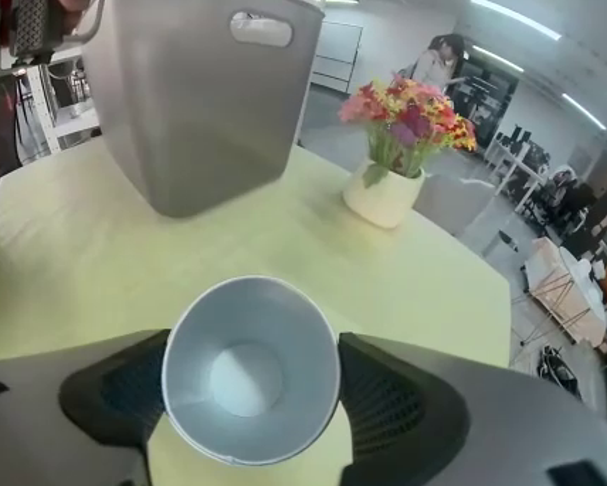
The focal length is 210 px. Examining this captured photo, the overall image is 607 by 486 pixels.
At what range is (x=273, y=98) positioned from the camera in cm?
21.7

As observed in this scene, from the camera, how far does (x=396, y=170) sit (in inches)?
11.03

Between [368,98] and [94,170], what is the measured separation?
43.7 cm

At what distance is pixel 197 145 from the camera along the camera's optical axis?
0.181m

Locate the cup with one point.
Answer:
(248,366)

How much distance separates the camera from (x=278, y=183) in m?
0.337

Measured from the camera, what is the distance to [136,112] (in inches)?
4.94

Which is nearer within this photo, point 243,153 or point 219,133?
point 219,133

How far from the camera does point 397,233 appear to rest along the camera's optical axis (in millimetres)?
329

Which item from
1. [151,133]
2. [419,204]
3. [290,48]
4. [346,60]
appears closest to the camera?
[151,133]

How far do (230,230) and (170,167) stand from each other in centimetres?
10.0

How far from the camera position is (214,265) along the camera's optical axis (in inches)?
8.12

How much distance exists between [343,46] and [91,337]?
6460 millimetres

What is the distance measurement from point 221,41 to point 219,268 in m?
0.213

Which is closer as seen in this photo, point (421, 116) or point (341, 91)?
point (421, 116)

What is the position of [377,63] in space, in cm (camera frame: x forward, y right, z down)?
(414.7, 199.5, -421.3)

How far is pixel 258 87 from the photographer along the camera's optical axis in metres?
0.190

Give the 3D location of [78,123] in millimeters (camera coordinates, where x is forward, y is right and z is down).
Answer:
(598, -1096, -600)
